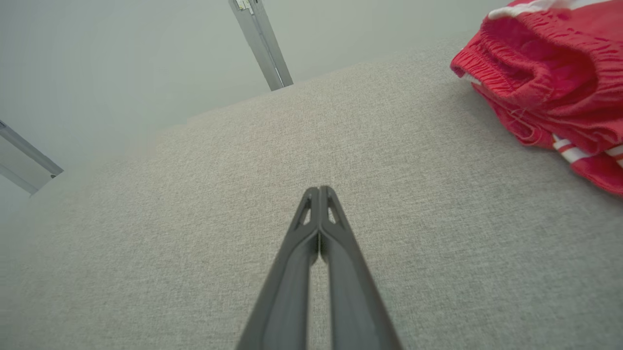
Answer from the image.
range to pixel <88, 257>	241 mm.
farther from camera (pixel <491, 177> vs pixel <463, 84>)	Pixel <463, 84>.
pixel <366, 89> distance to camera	299 mm.
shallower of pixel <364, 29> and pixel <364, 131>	Pixel <364, 131>.
